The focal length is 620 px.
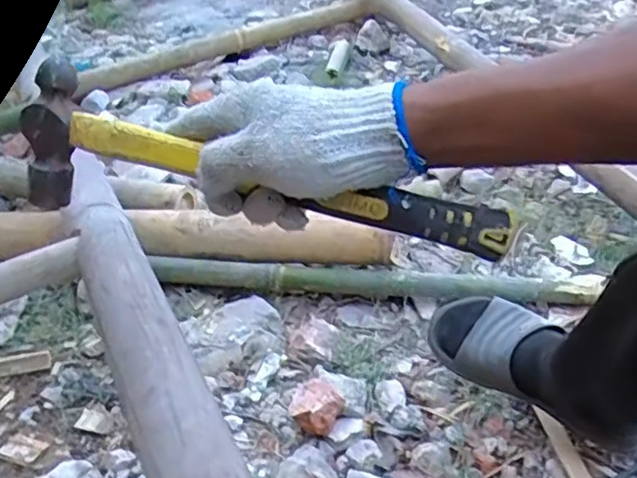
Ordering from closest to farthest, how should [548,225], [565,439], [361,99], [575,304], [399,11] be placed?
[361,99] → [565,439] → [575,304] → [548,225] → [399,11]

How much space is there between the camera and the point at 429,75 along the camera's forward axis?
1.58 m

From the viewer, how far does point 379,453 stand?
72.4 centimetres

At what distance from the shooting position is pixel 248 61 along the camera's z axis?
164.4cm

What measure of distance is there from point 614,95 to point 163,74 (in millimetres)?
1444

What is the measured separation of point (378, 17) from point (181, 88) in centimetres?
56.8

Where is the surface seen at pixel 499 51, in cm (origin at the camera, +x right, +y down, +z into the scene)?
(47.5, -49.3, 162.4)

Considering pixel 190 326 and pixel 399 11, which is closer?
pixel 190 326

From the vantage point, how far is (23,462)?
2.398ft

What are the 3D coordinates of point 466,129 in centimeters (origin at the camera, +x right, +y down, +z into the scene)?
(8.1, -6.0, 33.9)

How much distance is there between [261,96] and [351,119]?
0.06 metres

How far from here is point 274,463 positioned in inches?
28.00

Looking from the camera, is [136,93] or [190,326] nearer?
[190,326]

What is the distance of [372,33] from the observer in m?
1.67

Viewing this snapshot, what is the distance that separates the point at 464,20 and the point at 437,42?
51.8 centimetres

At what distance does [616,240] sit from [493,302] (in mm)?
344

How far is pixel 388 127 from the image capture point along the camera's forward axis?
1.079 ft

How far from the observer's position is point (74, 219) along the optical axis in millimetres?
724

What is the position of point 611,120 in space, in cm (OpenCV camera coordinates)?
(15.9, -6.4, 33.5)

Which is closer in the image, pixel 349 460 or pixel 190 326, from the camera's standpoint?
pixel 349 460

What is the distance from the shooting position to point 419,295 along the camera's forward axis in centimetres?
91.2

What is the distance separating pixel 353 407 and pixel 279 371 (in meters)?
0.12

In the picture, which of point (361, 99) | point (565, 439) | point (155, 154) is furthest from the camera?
point (565, 439)
